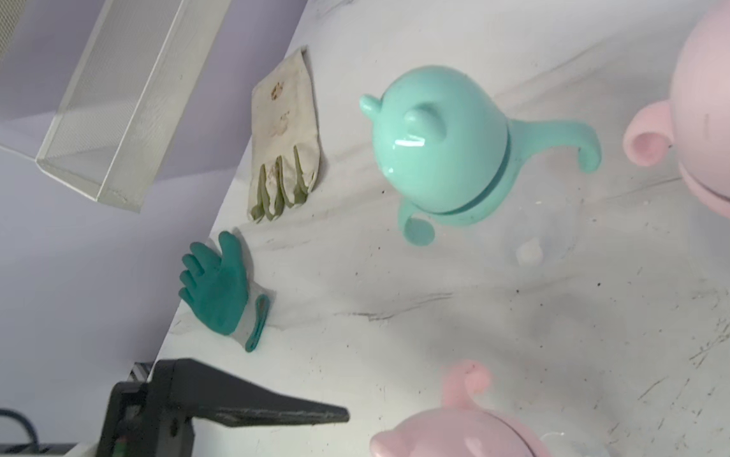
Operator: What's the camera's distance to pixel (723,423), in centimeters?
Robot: 23.2 centimeters.
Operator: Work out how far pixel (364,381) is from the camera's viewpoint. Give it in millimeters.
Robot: 403 millimeters.
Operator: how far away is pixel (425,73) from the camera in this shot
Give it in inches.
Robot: 8.5 inches.
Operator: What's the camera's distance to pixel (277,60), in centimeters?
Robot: 75.1 centimeters.
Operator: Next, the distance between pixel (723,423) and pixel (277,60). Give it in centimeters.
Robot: 72.5 centimeters.
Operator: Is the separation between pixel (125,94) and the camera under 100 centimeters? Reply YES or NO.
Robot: YES.
